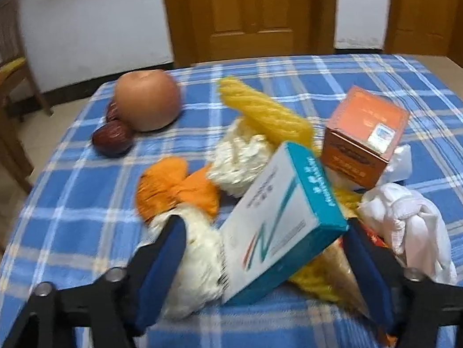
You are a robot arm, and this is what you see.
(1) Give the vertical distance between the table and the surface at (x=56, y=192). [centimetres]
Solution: It's 0.0 centimetres up.
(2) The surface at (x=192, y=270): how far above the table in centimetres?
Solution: Its height is 4.1 centimetres.
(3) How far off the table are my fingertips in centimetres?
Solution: The tips are 5.2 centimetres up.
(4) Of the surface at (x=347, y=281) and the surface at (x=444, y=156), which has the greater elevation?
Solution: It's the surface at (x=347, y=281).
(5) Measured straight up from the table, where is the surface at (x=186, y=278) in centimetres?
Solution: It's 4.0 centimetres up.
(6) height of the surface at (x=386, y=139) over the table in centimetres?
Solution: Its height is 6.9 centimetres.
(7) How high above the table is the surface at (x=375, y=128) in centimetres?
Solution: Its height is 7.1 centimetres.
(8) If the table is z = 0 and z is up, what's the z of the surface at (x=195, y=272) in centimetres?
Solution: It's 4.0 centimetres up.
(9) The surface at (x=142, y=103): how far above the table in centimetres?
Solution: It's 4.0 centimetres up.
